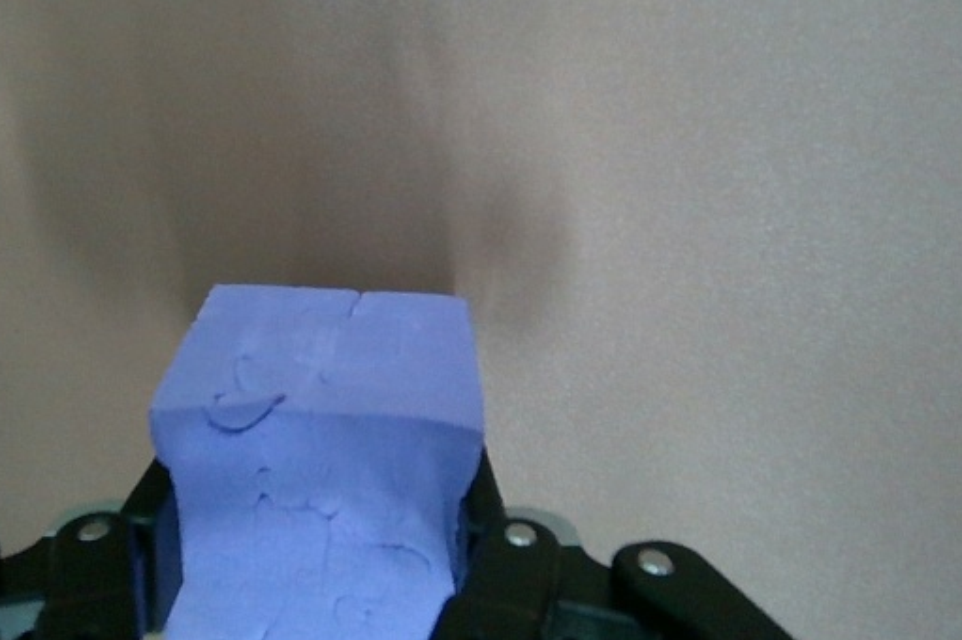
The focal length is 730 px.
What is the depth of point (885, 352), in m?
0.17
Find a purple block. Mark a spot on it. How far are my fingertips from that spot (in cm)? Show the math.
Where the fingertips would meet: pixel (327, 492), depth: about 16.4 cm
Purple block: pixel (319, 415), depth: about 12.2 cm
Ahead = object depth - fingertip depth = 12.2 - 16.4 = -4.2 cm
Right of the fingertips: about 0.1 cm
Down from the fingertips: about -2.9 cm
Distance = sqrt(ahead^2 + right^2 + down^2) = sqrt((-4.2)^2 + 0.1^2 + (-2.9)^2) = 5.1 cm
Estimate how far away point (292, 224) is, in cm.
20.3
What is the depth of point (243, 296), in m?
0.16
